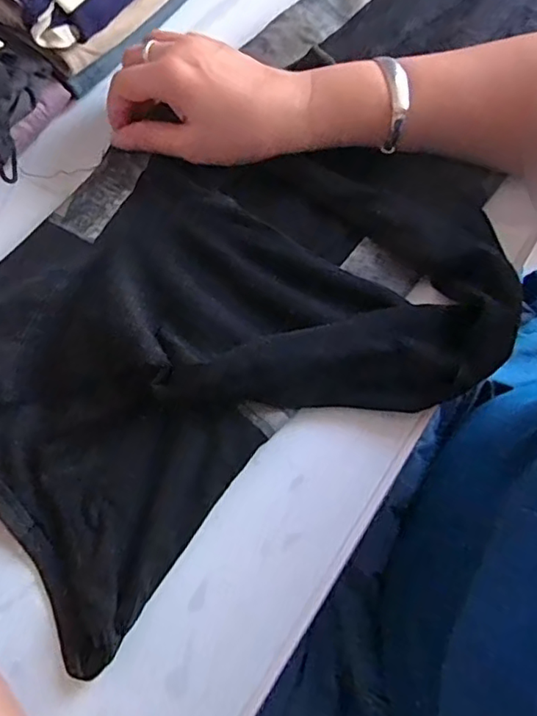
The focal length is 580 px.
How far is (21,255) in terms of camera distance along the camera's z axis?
1.160ft

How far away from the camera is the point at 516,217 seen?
0.365 meters

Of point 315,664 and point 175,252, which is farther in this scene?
point 315,664

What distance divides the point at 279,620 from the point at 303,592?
0.057 feet

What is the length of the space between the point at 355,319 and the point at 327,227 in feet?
0.216

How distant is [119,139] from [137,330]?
14.1 cm

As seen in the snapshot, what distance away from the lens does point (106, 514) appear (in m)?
0.313

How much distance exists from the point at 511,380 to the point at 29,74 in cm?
41.7

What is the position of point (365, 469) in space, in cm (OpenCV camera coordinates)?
(5.3, 5.9, 32.8)

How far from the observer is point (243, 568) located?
31.5 centimetres

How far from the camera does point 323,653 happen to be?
441mm

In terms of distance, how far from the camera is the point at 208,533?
32.0 cm

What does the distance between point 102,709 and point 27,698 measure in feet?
0.119

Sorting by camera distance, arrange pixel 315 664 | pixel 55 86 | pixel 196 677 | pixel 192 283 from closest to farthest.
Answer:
pixel 196 677 → pixel 192 283 → pixel 55 86 → pixel 315 664

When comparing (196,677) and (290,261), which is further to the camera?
(290,261)

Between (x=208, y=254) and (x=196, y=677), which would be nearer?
(x=196, y=677)

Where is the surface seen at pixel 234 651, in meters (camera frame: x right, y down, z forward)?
(-0.017, 0.141, 0.305)

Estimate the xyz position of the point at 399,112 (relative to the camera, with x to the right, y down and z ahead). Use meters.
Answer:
(0.078, -0.146, 0.328)

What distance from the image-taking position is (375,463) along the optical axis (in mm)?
329

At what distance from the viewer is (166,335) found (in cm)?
32.6

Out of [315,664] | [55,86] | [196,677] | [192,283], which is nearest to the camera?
[196,677]

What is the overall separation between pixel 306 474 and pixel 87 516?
0.118m

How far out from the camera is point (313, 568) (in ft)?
1.041
